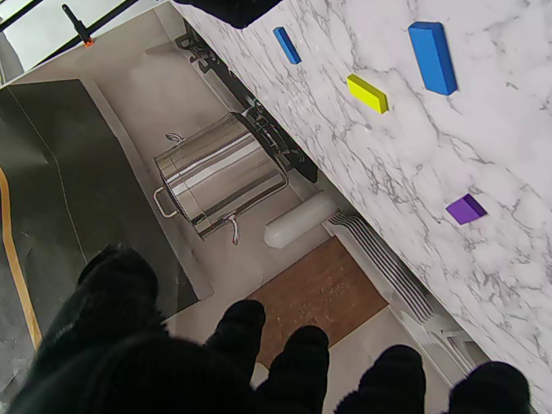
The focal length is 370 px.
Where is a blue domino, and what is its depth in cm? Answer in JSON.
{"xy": [426, 31], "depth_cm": 20.0}
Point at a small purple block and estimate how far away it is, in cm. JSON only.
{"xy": [465, 209], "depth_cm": 30.1}
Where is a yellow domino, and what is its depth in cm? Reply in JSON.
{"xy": [366, 92], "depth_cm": 31.7}
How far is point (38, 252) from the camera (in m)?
0.836
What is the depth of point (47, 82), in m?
1.042
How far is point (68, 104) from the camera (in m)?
1.039
